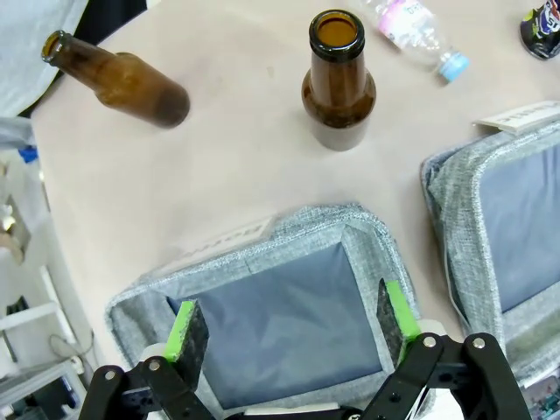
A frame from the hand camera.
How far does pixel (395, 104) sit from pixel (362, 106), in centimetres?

roughly 13.0 centimetres

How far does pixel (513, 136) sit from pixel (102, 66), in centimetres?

roughly 35.1 centimetres

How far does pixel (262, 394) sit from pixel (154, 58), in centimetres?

roughly 44.2 centimetres

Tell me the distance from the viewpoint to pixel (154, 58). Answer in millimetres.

roughly 353 millimetres

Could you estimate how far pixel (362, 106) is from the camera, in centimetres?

roughly 20.3 centimetres

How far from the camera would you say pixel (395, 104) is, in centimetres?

roughly 30.6 centimetres

